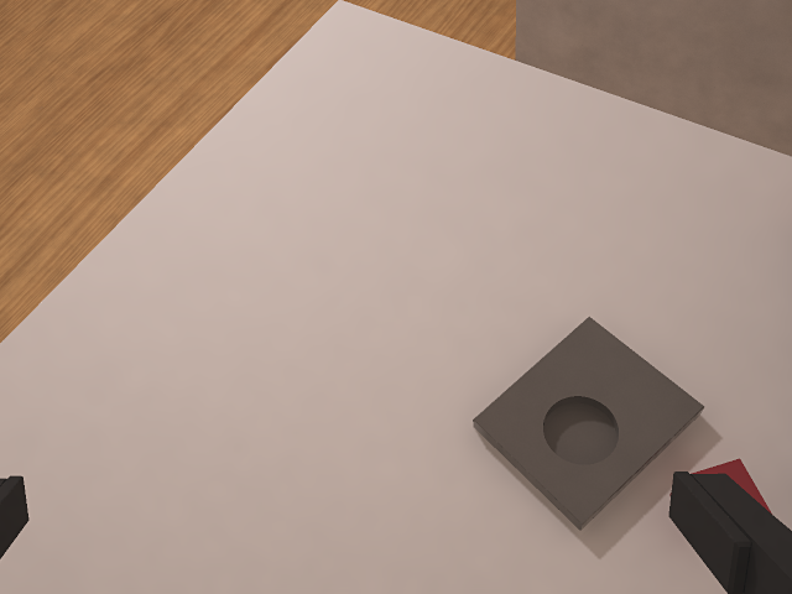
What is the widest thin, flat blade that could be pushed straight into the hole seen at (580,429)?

1.4 in.

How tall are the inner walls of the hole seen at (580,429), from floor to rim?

0.3 in.

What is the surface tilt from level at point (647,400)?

0 degrees.

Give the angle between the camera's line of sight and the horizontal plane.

58 degrees.

